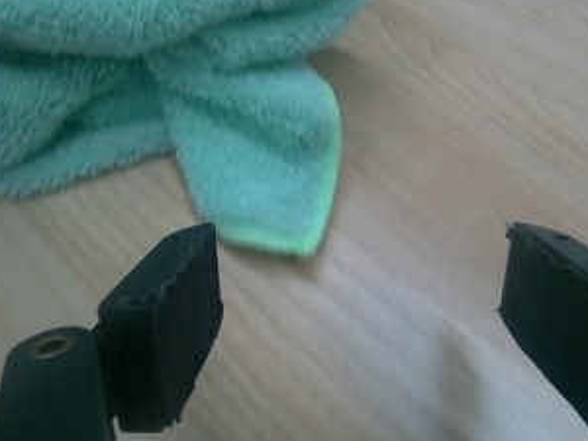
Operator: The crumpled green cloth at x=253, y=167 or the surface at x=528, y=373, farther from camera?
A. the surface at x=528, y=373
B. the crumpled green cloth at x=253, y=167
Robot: B. the crumpled green cloth at x=253, y=167
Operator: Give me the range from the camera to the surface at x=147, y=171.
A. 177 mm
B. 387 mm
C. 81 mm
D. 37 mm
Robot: A. 177 mm
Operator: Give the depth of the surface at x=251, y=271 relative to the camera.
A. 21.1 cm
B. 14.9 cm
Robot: B. 14.9 cm
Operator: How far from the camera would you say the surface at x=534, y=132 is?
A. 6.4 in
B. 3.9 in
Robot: A. 6.4 in
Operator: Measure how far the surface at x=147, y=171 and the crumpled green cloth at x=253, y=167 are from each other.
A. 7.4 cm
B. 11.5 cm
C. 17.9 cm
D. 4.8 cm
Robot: D. 4.8 cm
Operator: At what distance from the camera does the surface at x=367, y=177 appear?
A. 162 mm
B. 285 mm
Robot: A. 162 mm
